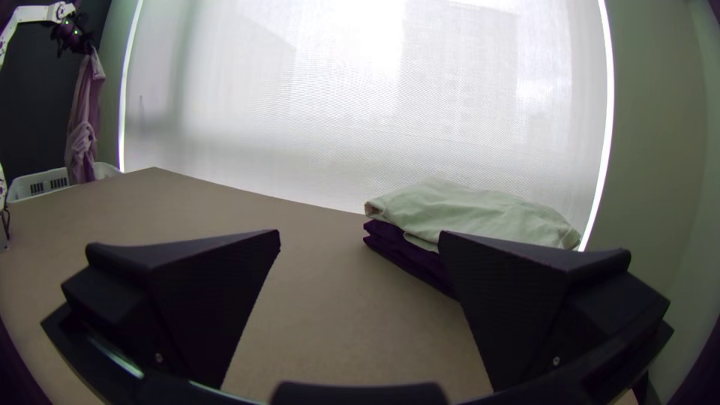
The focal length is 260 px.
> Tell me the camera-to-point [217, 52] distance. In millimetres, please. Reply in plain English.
Roughly 663 mm from the viewpoint.
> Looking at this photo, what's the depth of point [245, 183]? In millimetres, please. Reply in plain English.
The depth is 710 mm.
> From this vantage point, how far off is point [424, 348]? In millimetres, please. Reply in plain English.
210 mm, roughly.
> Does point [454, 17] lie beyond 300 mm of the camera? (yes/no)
Yes.
